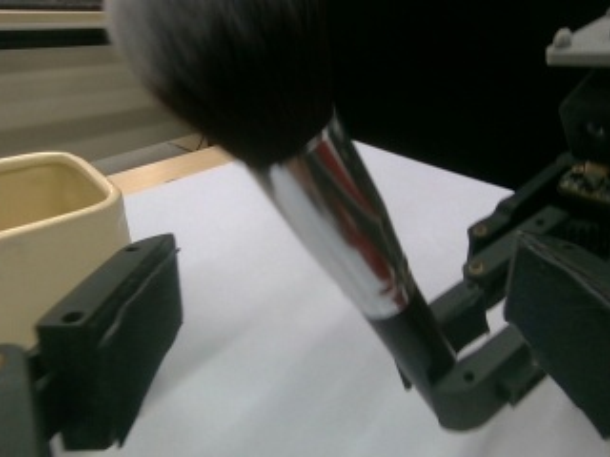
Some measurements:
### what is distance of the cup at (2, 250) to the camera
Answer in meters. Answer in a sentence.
Judging by eye, the cup at (2, 250) is 0.152 m from the camera.

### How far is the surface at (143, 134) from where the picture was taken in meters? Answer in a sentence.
From the viewpoint of this photo, the surface at (143, 134) is 1.619 m away.

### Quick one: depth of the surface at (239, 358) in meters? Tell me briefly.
The surface at (239, 358) is at a depth of 0.247 m.

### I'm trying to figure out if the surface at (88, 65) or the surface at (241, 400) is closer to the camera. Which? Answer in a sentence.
Of the surface at (241, 400) and the surface at (88, 65), the one nearer the lens is the surface at (241, 400).

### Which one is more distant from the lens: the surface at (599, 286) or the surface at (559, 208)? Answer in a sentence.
Between the surface at (599, 286) and the surface at (559, 208), the one lying at greater depth is the surface at (559, 208).

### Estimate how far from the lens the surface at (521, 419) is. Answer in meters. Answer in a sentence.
The image puts the surface at (521, 419) at a depth of 0.226 m.

